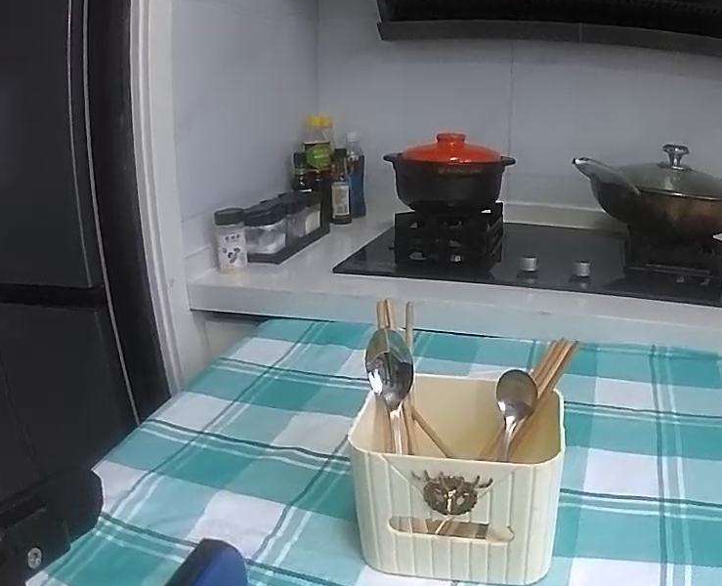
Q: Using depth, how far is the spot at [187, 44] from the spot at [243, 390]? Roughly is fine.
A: 59 cm or so.
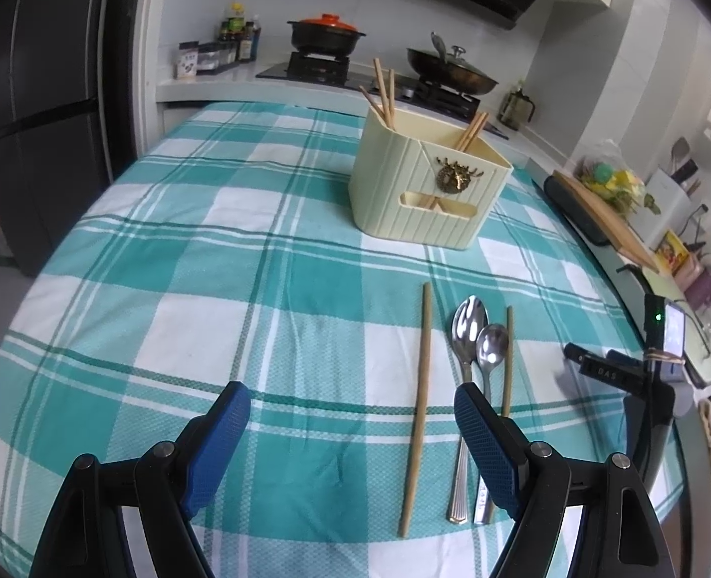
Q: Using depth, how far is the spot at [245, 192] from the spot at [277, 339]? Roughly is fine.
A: 21 cm or so.
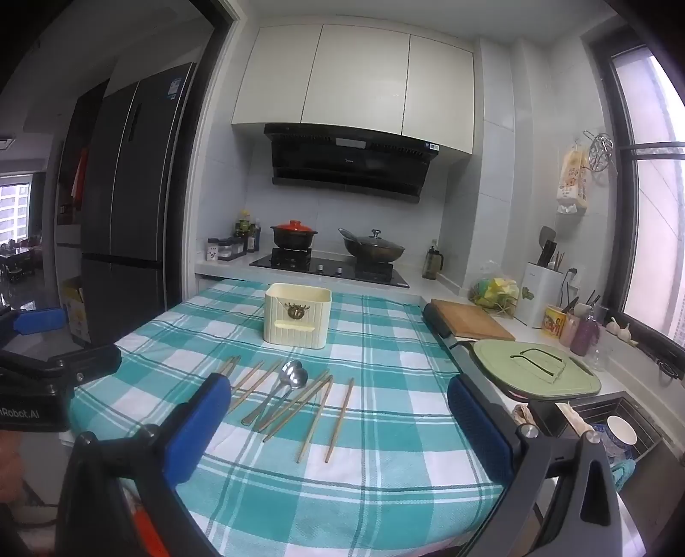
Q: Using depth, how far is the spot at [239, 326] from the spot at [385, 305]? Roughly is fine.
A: 57 cm or so.
